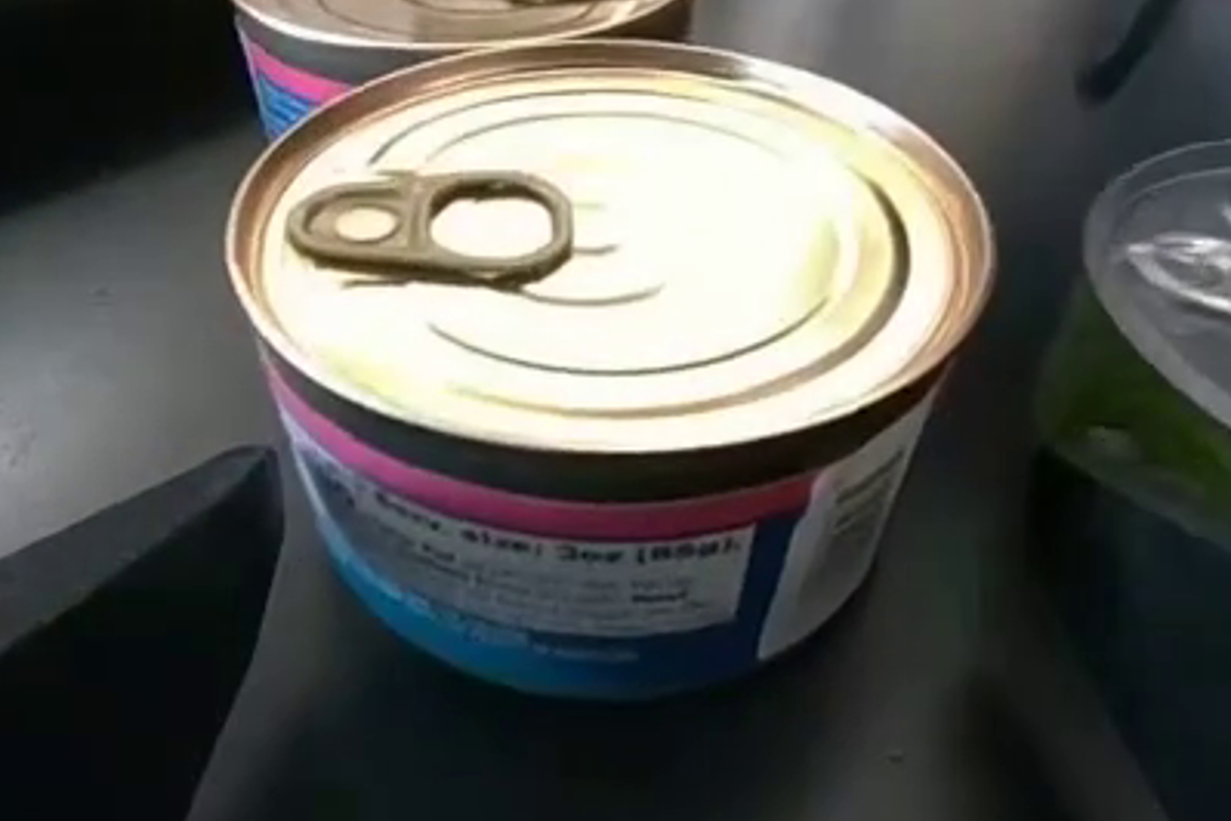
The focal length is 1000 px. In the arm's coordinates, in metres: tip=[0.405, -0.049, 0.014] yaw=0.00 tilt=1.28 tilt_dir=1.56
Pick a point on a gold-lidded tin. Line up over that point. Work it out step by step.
Gold-lidded tin: pixel (609, 334)
Spot straight below the gripper: (662, 486)
Offset right in the picture ≈ -0.008 m
Offset up in the picture ≈ -0.002 m
Picture right, in the arm's axes = (cos(yaw), sin(yaw)) = (cos(0.00), sin(0.00)) = (1.000, 0.000)
Picture up, in the arm's axes = (-sin(yaw), cos(yaw)) = (0.000, 1.000)
Move = offset right · picture right + offset up · picture up = -0.008 · (1.000, 0.000) + (-0.002) · (0.000, 1.000) = (-0.008, -0.002) m
New position = tip + move = (0.405, -0.049) + (-0.008, -0.002) = (0.397, -0.051) m
Length of the move = √((-0.008)² + (-0.002)²) = 0.008 m
Lined up before the move (within 0.02 m)? 0.008 < 0.02, so yes
